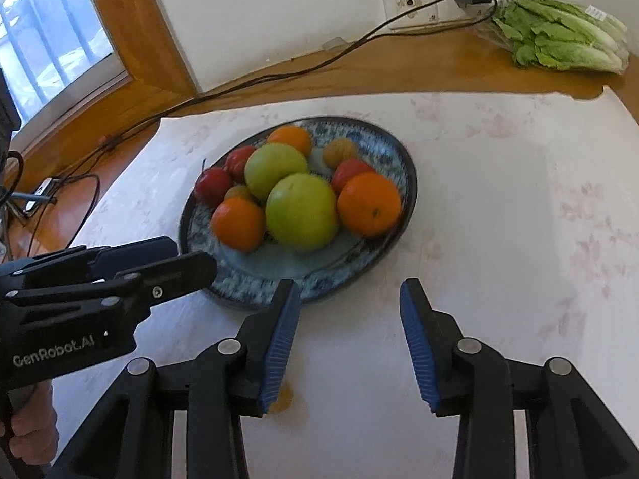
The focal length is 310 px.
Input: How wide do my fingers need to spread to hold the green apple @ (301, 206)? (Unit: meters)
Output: Something like 0.04 meters.
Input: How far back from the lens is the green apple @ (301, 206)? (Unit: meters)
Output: I'd estimate 0.17 meters.
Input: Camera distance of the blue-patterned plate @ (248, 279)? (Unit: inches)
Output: Depth: 7 inches.
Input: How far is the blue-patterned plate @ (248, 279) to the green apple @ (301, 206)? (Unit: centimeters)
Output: roughly 6 centimeters
